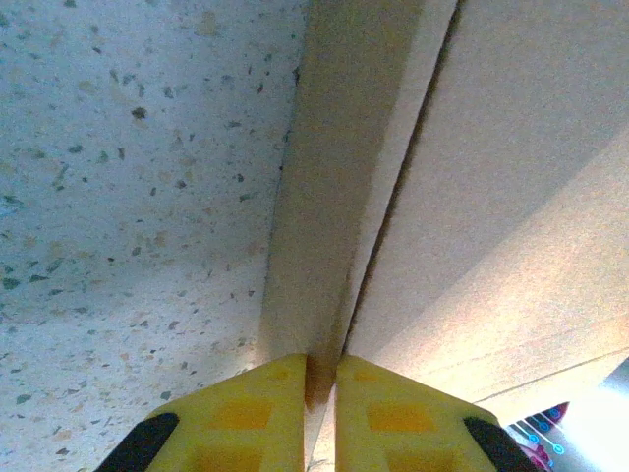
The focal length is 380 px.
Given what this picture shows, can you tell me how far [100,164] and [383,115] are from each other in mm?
52

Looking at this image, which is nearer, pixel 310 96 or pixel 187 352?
pixel 310 96

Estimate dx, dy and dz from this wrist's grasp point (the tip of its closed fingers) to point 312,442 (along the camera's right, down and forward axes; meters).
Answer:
(-0.002, 0.020, 0.007)

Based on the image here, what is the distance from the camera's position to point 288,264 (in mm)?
101

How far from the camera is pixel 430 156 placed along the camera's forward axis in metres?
0.073

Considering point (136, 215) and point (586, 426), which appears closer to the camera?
point (136, 215)

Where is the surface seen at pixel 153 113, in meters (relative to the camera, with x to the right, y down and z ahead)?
(-0.030, -0.023, 0.072)

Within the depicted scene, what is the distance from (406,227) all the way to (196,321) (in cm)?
6.5

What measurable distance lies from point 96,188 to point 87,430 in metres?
0.072

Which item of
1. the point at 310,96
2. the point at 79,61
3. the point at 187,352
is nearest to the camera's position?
the point at 79,61

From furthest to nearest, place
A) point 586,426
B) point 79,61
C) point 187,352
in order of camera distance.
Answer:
point 586,426 → point 187,352 → point 79,61

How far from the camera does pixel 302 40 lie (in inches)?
3.28

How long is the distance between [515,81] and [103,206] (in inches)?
3.26

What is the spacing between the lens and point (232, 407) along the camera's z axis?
0.226 feet

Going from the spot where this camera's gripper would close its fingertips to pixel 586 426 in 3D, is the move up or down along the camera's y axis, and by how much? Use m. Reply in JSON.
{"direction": "down", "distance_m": 0.324}

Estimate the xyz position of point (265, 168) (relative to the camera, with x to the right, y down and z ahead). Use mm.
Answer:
(-12, -17, 95)

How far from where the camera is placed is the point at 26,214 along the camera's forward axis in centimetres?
6.7

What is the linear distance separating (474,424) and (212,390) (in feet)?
0.150

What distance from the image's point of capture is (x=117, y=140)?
0.070 meters

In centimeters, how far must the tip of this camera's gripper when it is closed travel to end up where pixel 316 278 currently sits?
2.5

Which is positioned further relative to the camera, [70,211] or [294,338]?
[294,338]

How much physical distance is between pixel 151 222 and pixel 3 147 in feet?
0.096

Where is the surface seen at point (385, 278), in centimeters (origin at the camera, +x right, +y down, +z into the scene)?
(1.6, 1.0, 8.6)

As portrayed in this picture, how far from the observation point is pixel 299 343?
0.327 feet

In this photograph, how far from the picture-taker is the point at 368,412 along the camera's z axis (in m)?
0.067

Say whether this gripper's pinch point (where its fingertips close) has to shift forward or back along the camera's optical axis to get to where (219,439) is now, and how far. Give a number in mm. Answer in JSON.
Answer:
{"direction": "back", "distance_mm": 35}

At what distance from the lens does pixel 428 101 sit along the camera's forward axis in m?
0.065
